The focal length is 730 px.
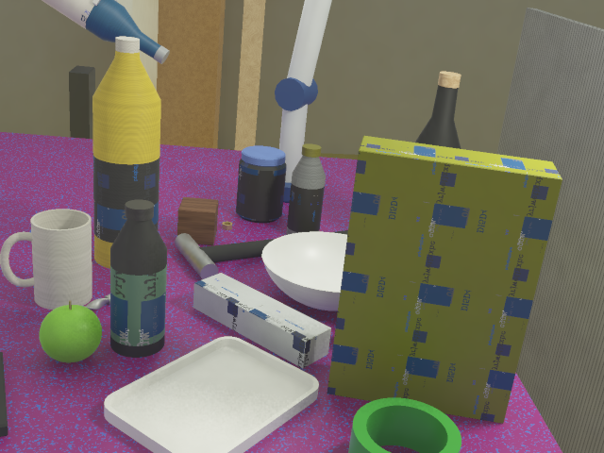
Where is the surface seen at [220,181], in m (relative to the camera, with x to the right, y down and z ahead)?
(-0.157, -0.086, 1.409)

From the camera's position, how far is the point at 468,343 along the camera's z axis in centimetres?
74.7

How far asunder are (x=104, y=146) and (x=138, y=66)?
0.11 m

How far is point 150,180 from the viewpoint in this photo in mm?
996

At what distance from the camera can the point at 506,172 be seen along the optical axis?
2.219ft

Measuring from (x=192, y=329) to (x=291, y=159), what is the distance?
0.50m

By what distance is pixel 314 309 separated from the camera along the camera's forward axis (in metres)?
0.97

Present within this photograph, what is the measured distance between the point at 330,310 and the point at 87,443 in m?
0.36

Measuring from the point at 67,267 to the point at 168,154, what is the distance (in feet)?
2.22

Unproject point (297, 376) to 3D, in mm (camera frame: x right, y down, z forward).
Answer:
(-5, 166, 809)

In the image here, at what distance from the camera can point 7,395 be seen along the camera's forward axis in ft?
2.44

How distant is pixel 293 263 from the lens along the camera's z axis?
3.446ft

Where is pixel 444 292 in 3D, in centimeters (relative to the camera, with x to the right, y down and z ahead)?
(14.3, 6.6, 73.0)

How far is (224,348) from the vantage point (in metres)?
0.86

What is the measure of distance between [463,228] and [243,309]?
0.30 meters

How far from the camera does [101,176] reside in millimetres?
981

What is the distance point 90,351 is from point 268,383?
0.643 ft

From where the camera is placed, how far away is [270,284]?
1027 mm
